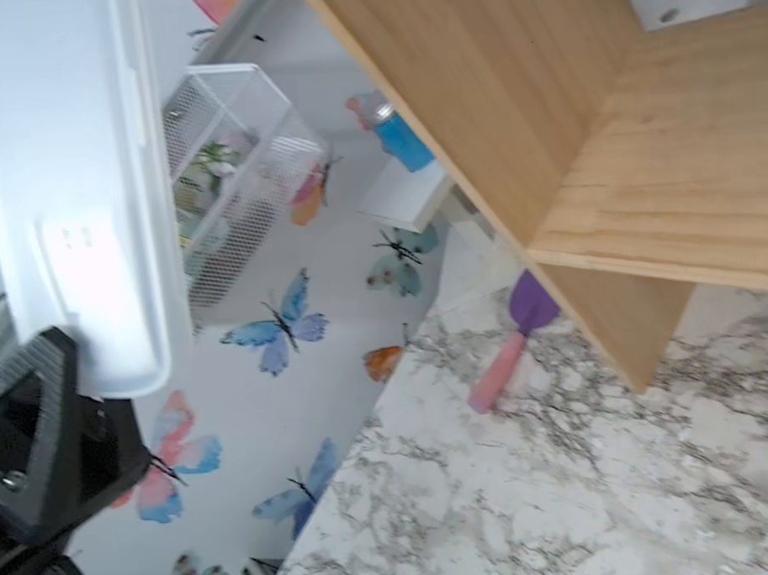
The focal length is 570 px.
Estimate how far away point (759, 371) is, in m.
0.48
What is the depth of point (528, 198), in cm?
39.9
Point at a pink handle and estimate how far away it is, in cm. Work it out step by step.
Location: (491, 384)
Edges: (476, 411), (520, 332)
Size in pixels = √((520 − 476)² + (411 − 332)²) = 90 px
Real size ≈ 10.4 cm
Depth = focal length × real size / size in pixels = 570 × 10.4 / 90 = 65.9 cm
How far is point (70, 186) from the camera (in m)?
0.22
